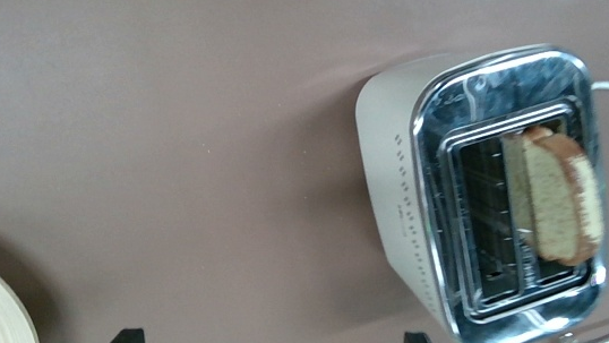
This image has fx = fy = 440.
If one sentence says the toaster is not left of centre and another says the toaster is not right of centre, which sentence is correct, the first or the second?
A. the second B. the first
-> B
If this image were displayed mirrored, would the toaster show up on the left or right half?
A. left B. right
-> A
